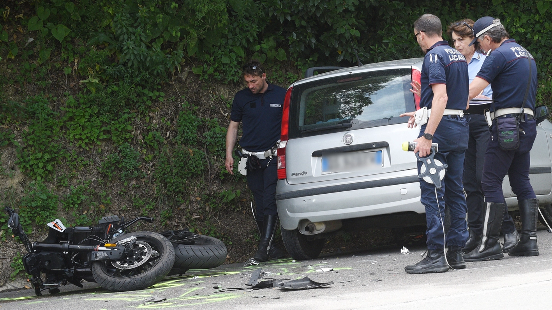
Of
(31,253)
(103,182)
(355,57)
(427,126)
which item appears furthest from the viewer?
(355,57)

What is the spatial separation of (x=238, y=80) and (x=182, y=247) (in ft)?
20.7

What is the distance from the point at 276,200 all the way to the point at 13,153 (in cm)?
324

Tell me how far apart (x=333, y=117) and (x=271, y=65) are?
595 cm

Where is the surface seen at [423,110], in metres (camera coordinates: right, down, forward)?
(1.08, -0.32, 8.17)

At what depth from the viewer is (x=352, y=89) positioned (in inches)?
422

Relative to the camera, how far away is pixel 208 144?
15086 millimetres

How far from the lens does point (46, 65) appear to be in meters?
13.9

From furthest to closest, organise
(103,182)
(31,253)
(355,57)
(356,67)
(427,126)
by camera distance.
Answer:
(355,57) > (103,182) > (356,67) > (31,253) > (427,126)

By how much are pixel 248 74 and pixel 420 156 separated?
519cm

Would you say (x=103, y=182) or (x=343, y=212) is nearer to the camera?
(x=343, y=212)

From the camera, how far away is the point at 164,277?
33.4 ft

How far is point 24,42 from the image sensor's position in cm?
1378

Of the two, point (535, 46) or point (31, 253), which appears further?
point (535, 46)

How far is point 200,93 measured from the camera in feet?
51.0

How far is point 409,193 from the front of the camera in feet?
32.3

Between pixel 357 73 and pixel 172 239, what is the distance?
2.40m

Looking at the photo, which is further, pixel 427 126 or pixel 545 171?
pixel 545 171

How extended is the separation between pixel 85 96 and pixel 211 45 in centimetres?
225

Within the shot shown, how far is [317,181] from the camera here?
1060 cm

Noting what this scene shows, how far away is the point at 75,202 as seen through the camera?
13234 mm

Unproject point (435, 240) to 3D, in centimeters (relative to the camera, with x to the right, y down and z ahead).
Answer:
(115, 62, 810)

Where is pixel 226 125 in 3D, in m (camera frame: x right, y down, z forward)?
(-0.68, -0.41, 15.61)
